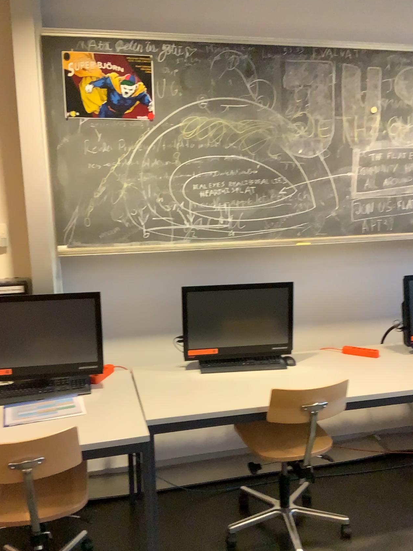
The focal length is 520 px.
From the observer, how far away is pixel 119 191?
260 cm

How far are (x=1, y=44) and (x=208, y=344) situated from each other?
182 centimetres

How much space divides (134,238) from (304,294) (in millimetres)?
1140

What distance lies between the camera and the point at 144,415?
212cm

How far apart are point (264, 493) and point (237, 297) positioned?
1024 millimetres

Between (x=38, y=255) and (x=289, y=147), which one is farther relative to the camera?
(x=289, y=147)

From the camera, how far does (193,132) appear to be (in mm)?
2638

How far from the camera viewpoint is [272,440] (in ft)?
7.82

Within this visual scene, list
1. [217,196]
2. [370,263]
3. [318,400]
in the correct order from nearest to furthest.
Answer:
[318,400], [217,196], [370,263]

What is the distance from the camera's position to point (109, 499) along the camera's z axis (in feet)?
9.17

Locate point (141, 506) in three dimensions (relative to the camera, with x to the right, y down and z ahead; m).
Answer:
(-0.26, 0.92, 2.07)

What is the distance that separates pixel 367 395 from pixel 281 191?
3.71 feet

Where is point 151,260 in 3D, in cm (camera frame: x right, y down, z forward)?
(-31, -8, 292)

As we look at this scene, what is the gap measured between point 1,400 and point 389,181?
7.51 feet

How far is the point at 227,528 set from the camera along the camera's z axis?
2464mm

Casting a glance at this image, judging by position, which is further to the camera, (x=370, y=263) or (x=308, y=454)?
(x=370, y=263)

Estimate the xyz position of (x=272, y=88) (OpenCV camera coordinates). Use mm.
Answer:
(337, -963, 2702)

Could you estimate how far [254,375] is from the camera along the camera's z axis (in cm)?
247

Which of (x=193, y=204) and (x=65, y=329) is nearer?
(x=65, y=329)

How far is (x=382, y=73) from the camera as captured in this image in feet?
9.25

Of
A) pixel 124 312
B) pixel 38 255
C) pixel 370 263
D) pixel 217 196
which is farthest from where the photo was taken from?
pixel 370 263

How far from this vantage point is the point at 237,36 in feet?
9.34

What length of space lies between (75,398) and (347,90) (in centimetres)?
208
